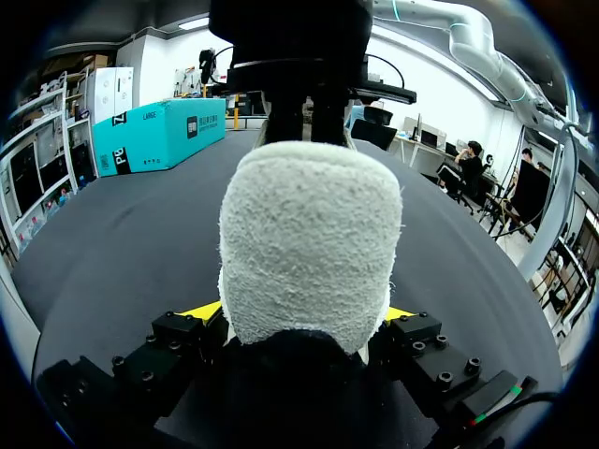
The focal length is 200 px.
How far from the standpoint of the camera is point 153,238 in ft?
0.578

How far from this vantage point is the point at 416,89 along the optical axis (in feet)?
7.702

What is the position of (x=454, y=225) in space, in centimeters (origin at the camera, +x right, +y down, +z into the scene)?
(27.7, -0.6, 27.0)

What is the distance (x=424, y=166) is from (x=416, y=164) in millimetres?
229

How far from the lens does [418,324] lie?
0.065 metres

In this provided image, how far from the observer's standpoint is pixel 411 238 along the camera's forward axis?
0.734ft

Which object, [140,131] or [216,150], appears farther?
[216,150]

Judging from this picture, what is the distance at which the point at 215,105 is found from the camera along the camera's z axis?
512 mm

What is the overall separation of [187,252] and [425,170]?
13.562 ft

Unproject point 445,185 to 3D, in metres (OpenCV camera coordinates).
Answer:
(2.497, -0.740, 2.615)

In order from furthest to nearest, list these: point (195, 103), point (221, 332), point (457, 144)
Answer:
1. point (457, 144)
2. point (195, 103)
3. point (221, 332)

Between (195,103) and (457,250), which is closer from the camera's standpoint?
(457,250)

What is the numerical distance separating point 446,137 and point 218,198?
434.3 centimetres

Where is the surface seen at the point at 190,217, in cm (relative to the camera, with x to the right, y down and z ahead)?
(-13.0, -1.4, 21.4)

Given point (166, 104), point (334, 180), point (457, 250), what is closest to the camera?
point (334, 180)

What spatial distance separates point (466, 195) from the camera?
8.069 feet

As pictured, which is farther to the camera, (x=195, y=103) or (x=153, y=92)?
(x=153, y=92)

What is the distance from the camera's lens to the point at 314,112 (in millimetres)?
111

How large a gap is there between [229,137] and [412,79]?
3565 mm

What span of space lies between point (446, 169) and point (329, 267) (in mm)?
3549

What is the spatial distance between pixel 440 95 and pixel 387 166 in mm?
3790

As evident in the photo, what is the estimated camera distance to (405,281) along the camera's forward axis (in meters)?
0.163

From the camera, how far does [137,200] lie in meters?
0.237
